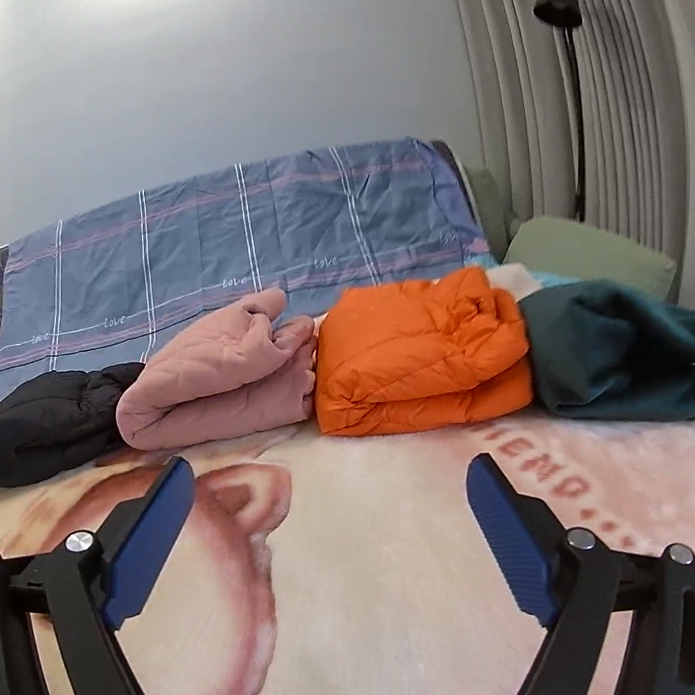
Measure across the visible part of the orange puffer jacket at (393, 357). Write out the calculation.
True span ≈ 23.3 cm
Edge pixels: (316, 370), (525, 336)
Apparent span = √((525 - 316)² + (370 - 336)²) = 212 px
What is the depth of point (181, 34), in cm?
92.6
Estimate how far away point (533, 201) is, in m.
1.20
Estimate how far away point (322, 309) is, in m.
0.98
